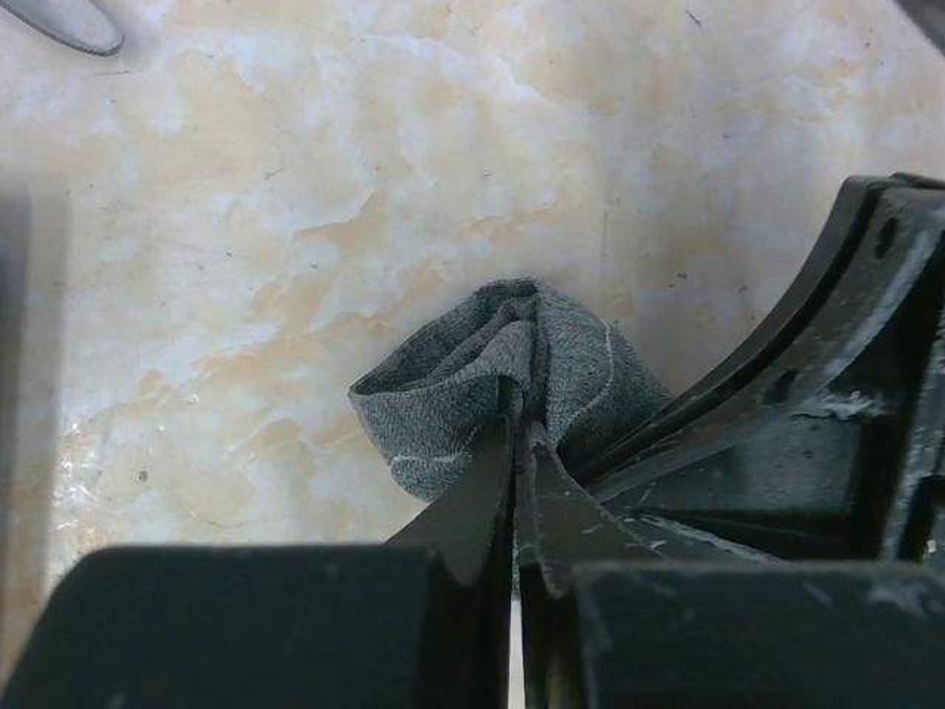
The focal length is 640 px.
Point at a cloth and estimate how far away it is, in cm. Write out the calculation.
Location: (523, 336)
Edge pixels: (390, 471), (606, 323)
Size in the image = sqrt((606 - 390)^2 + (471 - 323)^2) = 262 px
Physical size: about 6.6 cm
Distance = focal length * physical size / size in the image = 640 * 6.6 / 262 = 16.1 cm
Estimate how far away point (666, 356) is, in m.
0.21
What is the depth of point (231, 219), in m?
0.18
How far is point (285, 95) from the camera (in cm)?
18.1
